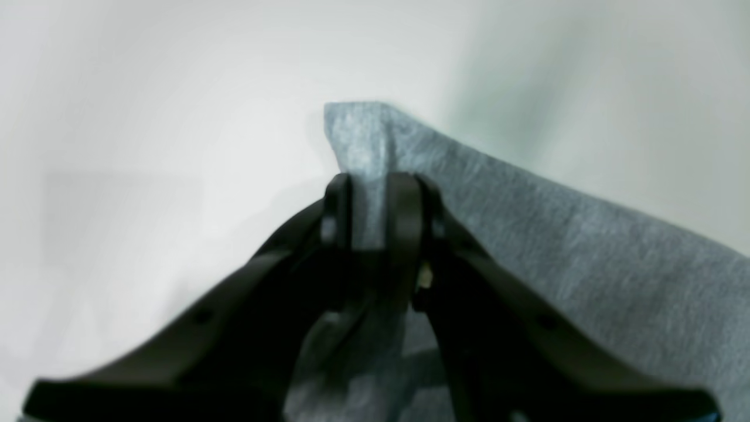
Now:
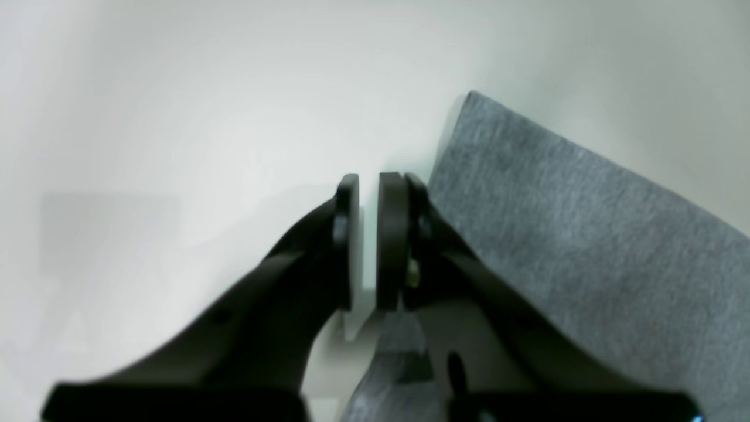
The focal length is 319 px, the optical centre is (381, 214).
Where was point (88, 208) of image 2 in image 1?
[16, 61]
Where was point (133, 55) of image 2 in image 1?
out of view
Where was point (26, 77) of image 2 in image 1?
out of view
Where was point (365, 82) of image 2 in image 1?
out of view
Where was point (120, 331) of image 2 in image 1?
[76, 211]
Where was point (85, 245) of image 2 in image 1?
[18, 107]
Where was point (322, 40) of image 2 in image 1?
out of view
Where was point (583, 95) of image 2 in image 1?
out of view
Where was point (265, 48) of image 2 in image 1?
out of view
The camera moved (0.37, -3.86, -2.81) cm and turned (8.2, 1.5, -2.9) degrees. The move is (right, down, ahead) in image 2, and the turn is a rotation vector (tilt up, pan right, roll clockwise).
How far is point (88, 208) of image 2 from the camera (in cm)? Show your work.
Match in image 1: (16, 61)
Lens distortion: too large to triangulate
Depth ≈ 13.1 cm
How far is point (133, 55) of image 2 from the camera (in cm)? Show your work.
Match in image 1: out of view, so can't triangulate
Depth ≈ 14.3 cm
